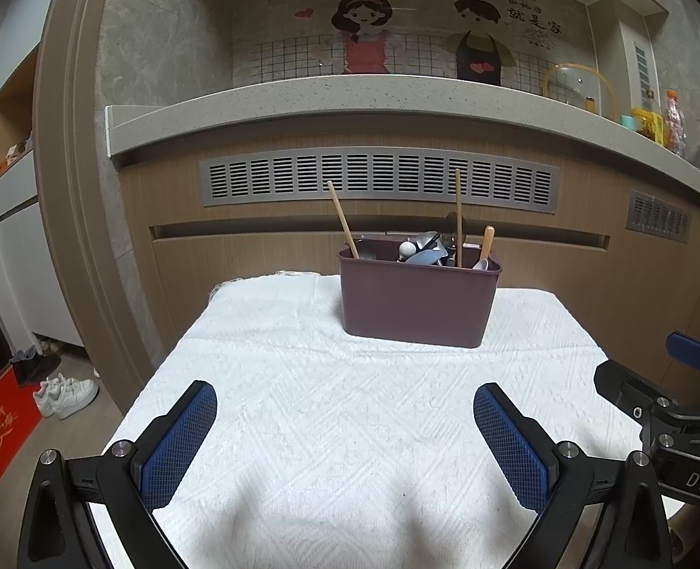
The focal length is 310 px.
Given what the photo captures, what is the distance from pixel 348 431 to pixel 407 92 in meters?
0.412

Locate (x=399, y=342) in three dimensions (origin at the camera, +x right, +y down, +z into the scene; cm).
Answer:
(6.2, 7.1, 36.7)

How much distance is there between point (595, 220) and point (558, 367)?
0.307 meters

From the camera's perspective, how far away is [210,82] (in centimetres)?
70.2

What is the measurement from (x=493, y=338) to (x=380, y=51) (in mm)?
924

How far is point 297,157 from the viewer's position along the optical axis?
42.3 cm

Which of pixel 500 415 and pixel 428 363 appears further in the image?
pixel 428 363

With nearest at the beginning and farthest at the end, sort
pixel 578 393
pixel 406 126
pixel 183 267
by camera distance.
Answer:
pixel 578 393, pixel 406 126, pixel 183 267

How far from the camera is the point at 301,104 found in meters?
0.367

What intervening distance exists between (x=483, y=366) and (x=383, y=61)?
3.083 ft

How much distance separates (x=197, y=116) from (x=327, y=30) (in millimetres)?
706

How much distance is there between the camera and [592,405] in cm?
23.6

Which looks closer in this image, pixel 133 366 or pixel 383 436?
pixel 383 436

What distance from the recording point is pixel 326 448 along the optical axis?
0.764 feet

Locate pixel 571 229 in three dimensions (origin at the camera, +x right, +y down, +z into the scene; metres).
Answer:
(0.388, -0.098, 0.425)

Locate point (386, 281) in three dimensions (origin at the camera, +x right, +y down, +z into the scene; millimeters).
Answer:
(40, -3, 338)

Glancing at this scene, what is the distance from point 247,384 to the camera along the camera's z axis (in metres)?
0.301

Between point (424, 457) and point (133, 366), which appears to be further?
point (133, 366)

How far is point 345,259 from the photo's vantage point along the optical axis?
33.9 cm

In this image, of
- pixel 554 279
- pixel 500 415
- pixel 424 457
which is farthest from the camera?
pixel 554 279

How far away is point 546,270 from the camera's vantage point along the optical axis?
0.462 m

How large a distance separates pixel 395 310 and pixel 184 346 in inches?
10.83

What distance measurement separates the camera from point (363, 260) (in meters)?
0.334
